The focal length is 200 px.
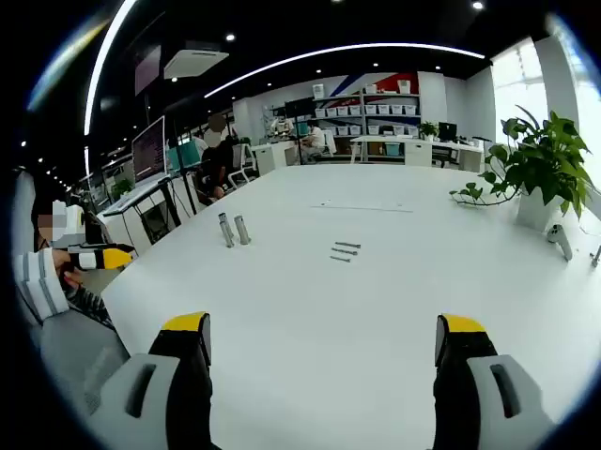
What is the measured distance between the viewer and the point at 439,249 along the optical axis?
28.1 cm

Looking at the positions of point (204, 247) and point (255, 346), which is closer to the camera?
point (255, 346)

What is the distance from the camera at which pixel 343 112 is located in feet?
10.781

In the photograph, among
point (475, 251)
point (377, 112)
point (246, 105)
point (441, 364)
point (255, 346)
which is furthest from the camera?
point (246, 105)

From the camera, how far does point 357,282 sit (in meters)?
0.262

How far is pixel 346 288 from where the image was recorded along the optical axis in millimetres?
257

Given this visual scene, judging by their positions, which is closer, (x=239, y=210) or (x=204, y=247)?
(x=204, y=247)

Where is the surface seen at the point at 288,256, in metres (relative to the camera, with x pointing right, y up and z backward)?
(-0.042, -0.045, -0.329)

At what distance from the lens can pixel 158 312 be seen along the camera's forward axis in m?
0.242

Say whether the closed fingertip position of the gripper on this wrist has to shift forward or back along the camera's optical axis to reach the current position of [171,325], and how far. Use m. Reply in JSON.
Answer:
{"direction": "back", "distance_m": 0.030}

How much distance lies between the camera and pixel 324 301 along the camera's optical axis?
0.801 feet

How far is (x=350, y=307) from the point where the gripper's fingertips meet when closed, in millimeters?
118

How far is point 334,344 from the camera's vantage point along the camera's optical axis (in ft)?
0.629

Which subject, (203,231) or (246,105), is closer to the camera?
(203,231)

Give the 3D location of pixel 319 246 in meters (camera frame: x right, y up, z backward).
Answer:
(0.010, -0.029, -0.341)

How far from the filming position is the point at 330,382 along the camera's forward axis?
0.155 m

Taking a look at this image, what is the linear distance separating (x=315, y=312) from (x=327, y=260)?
0.097 m

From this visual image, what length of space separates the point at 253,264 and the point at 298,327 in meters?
0.148

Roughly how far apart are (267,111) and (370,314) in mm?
4467

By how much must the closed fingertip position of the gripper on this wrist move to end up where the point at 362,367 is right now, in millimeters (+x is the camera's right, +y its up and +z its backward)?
(45, -80, -37)

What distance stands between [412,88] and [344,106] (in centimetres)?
148.3

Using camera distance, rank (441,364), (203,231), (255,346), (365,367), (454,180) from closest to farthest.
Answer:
(441,364)
(365,367)
(255,346)
(203,231)
(454,180)

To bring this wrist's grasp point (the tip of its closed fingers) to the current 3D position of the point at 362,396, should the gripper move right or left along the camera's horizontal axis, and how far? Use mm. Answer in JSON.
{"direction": "right", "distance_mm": 43}

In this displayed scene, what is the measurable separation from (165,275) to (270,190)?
39.3 cm

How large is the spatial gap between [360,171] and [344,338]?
55.9 cm

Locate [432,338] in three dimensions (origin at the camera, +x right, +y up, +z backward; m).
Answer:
(0.133, -0.123, -0.169)

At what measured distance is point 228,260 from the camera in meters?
0.341
